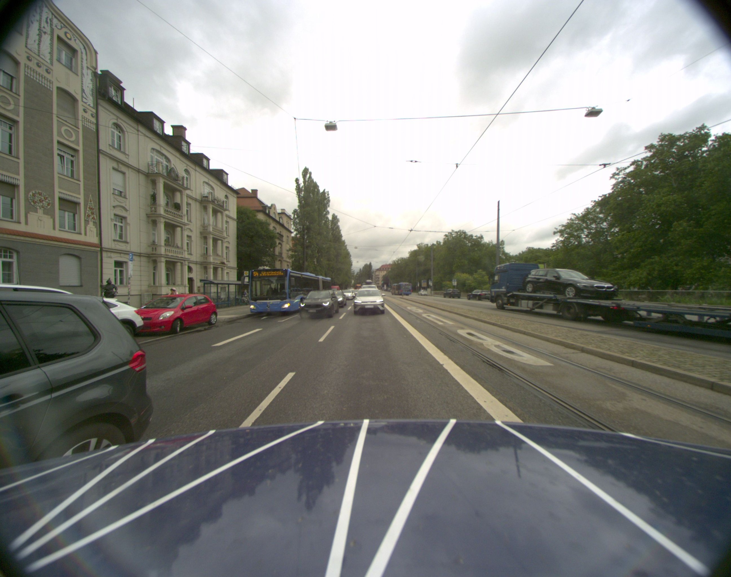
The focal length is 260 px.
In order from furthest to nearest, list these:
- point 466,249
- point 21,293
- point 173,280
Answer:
point 466,249 → point 173,280 → point 21,293

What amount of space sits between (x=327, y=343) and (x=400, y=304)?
627 inches

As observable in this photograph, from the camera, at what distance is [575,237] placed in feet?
155

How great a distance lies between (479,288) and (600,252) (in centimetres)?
2949

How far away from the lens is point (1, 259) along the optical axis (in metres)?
14.8

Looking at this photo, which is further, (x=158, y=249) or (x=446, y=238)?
(x=446, y=238)

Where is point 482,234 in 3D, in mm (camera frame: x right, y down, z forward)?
(33086, -16346, 73418)

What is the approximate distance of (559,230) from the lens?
49.0m

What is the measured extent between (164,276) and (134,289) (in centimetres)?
244

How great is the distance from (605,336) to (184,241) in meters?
33.4

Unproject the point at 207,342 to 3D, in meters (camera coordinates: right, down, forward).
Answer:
(-5.51, 1.75, 8.85)

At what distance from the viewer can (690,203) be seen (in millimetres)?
34492

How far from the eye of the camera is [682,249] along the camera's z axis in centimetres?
3178

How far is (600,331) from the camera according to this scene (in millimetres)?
9458

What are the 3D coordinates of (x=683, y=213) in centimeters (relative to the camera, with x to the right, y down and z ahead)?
(4121, -1018, 3342)

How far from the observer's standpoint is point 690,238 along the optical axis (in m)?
31.5

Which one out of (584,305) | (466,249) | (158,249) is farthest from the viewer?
(466,249)

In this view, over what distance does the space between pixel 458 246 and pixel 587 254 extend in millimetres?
29903

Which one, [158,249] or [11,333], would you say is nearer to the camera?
[11,333]

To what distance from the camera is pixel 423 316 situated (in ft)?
45.4

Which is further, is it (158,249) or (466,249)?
(466,249)

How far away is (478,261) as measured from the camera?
7439 centimetres

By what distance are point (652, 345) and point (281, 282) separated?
15.8 metres
